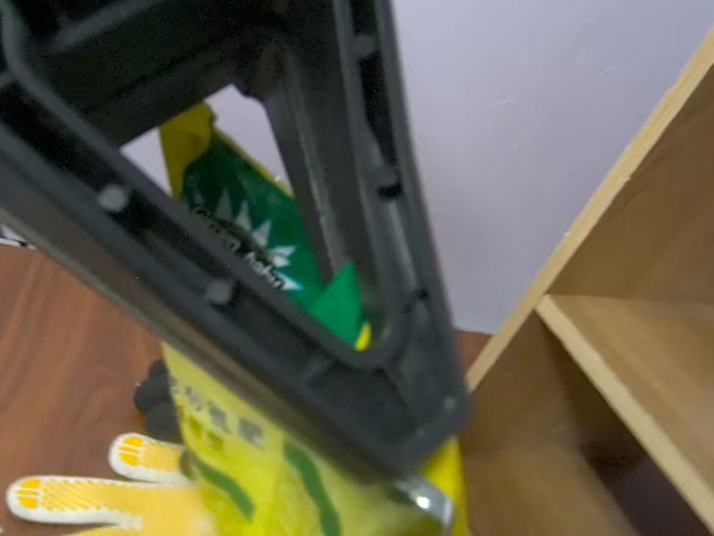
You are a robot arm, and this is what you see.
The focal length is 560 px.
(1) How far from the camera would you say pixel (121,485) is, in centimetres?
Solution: 35.2 centimetres
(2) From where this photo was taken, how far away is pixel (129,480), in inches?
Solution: 14.3 inches
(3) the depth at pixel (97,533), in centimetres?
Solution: 31.8 centimetres
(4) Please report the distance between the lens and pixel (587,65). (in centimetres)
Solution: 55.6 centimetres
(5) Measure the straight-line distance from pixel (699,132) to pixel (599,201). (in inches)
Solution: 1.9 inches
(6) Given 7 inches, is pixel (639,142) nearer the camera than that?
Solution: No
